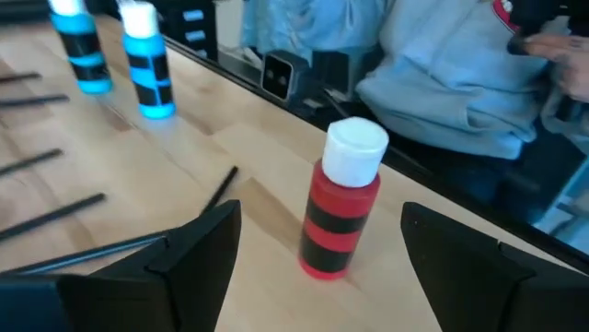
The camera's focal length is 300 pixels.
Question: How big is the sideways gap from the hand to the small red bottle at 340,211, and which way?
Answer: Right by 11 millimetres.

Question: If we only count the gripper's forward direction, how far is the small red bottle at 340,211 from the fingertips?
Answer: 33 millimetres.

